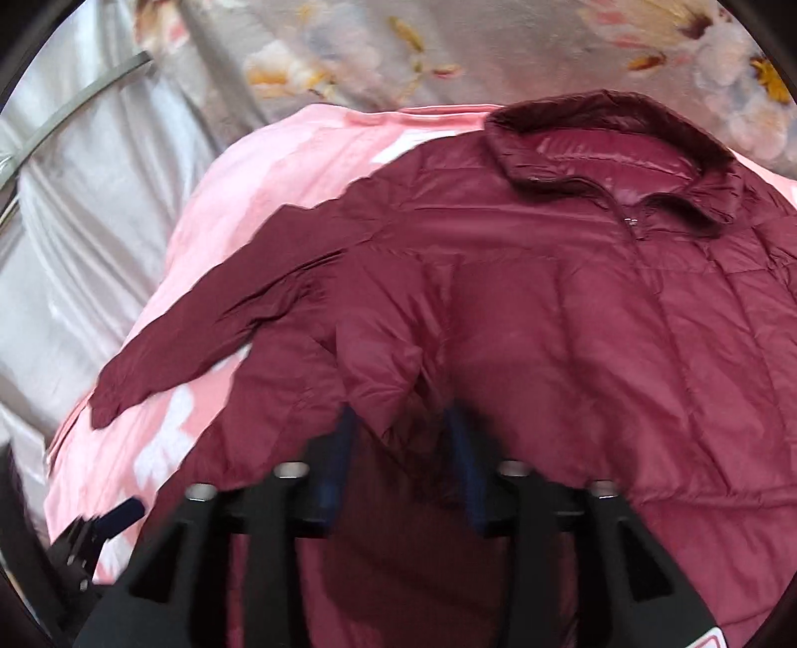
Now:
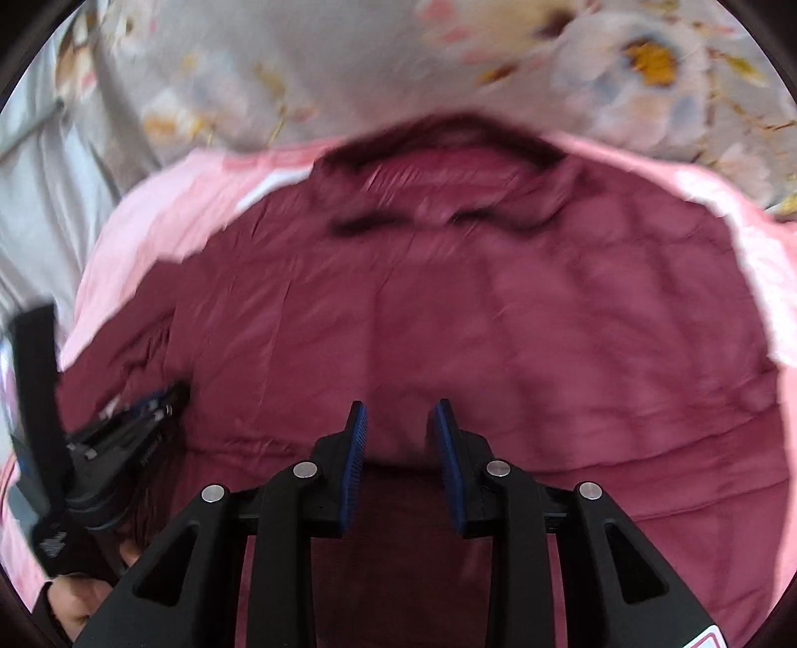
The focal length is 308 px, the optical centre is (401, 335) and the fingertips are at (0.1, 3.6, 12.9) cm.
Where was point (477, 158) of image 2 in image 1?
[645, 144]
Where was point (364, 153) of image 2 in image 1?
[533, 119]
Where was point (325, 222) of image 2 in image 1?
[508, 181]
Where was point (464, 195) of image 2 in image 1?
[646, 179]
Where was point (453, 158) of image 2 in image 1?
[622, 140]
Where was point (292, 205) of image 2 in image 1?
[461, 159]
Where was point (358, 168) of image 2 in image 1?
[525, 133]
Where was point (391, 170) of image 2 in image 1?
[564, 141]
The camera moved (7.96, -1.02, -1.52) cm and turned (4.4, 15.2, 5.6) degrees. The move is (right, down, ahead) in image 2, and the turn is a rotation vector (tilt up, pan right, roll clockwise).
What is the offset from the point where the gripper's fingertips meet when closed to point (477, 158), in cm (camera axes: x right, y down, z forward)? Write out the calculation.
Same point in image 1: (645, 144)
Lens distortion: too large to triangulate
Estimated depth ~ 24.9 cm
Right of the camera ~ 7.2 cm
Down from the camera ~ -16.7 cm
Offset = (right, down, depth) - fingertips = (7.2, -16.7, 24.9) - (0.1, 3.6, 12.9) = (7.1, -20.3, 12.0) cm
Would closing now pinch that exact spot? no
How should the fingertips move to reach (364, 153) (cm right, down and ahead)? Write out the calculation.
Same point in image 1: (533, 119)
Lens distortion: too large to triangulate
Estimated depth ~ 26.7 cm
Right of the camera ~ -3.7 cm
Down from the camera ~ -18.1 cm
Offset = (right, down, depth) - fingertips = (-3.7, -18.1, 26.7) - (0.1, 3.6, 12.9) = (-3.8, -21.7, 13.8) cm
Would closing now pinch that exact spot? no
